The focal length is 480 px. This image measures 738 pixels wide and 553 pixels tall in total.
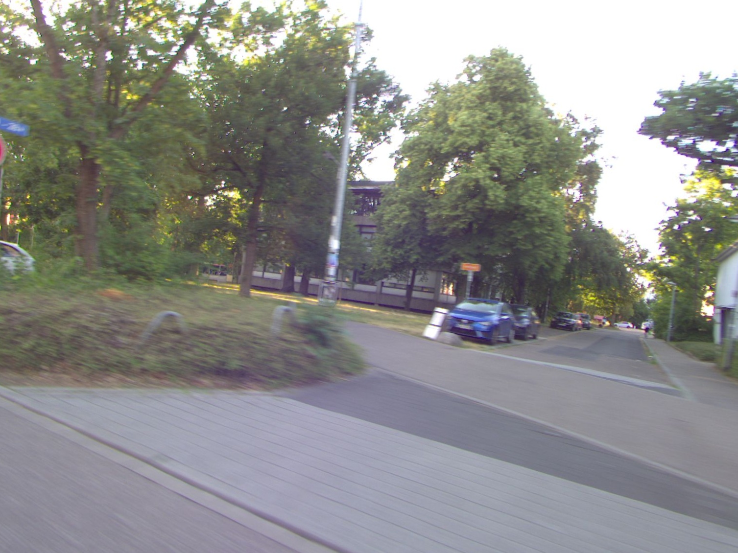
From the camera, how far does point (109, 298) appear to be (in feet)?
25.3

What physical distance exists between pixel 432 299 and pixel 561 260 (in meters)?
17.5

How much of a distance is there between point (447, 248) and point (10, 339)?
25249 mm

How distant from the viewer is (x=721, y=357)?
17.7 metres

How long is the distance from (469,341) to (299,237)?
7.64 m

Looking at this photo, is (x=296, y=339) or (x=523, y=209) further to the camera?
(x=523, y=209)

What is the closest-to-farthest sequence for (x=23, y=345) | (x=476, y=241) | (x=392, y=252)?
(x=23, y=345), (x=476, y=241), (x=392, y=252)

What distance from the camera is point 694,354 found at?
22410 mm

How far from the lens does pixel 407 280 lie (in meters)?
41.4

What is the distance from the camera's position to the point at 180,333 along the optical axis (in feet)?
21.1

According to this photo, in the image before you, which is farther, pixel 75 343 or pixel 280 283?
pixel 280 283

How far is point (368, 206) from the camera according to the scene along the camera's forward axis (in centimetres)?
5248

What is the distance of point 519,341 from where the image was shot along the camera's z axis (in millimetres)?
20060

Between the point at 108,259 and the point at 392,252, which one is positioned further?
the point at 392,252

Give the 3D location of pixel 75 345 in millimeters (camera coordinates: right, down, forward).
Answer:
(-3587, 808, 5719)

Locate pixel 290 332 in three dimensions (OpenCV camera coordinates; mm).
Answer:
(-1120, 776, 6845)

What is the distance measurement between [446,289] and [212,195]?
30008 millimetres

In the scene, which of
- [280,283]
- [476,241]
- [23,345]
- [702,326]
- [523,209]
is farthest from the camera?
[280,283]

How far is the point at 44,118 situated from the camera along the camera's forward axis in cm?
781

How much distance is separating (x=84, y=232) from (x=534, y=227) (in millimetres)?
22248

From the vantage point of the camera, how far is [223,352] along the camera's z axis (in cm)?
621

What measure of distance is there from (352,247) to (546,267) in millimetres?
19262

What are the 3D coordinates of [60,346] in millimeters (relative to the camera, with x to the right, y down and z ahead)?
(-3832, 838, 5794)
